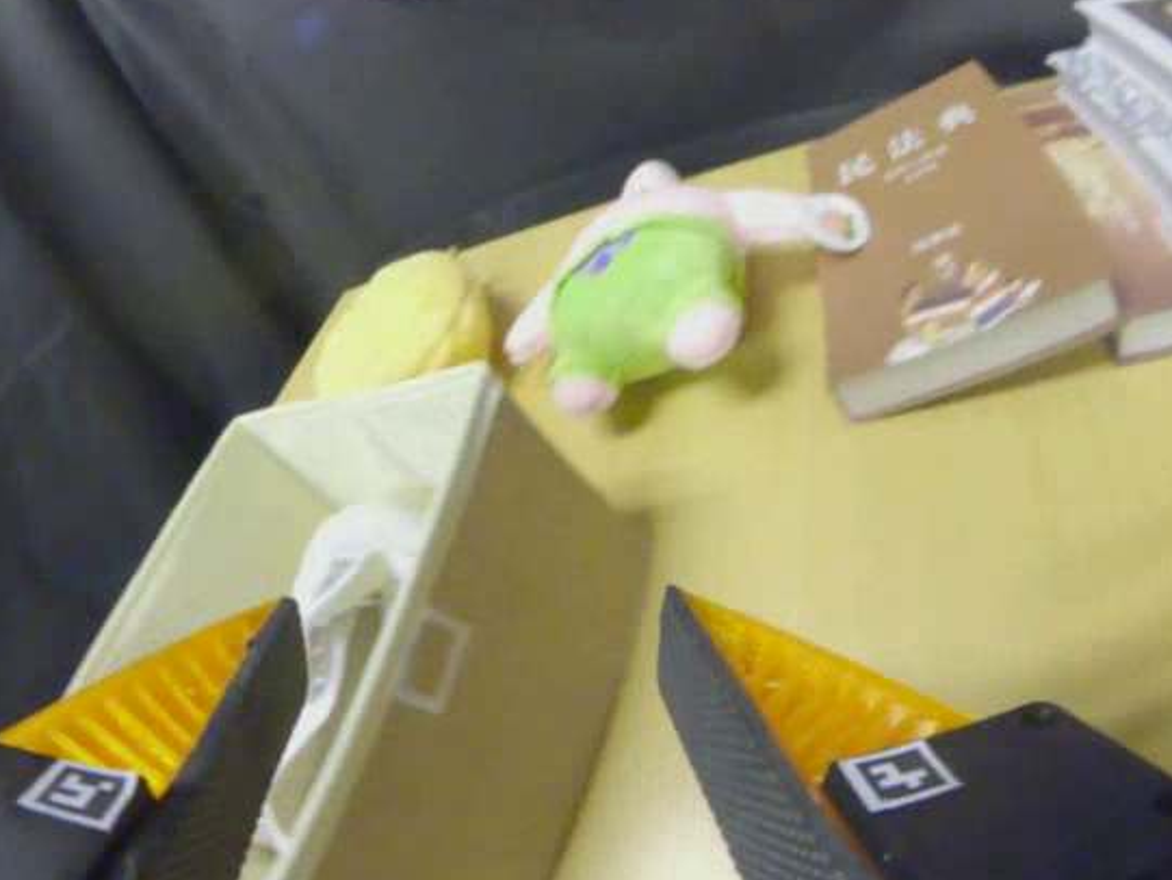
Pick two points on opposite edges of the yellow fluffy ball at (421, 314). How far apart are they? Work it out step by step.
Actual size ≈ 13.8 cm
Opposite edges: (323, 340), (485, 298)
Apparent size = √((485 − 323)² + (340 − 298)²) = 167 px
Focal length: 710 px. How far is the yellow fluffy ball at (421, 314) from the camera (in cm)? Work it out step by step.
Depth = focal length × actual size ÷ apparent size = 710 × 13.8 ÷ 167 = 58.7 cm
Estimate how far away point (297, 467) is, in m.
0.398
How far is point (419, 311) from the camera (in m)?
0.551
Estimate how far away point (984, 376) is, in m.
0.299
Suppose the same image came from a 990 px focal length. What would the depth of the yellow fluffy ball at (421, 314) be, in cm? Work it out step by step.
Depth = focal length × actual size ÷ apparent size = 990 × 13.8 ÷ 167 = 81.8 cm
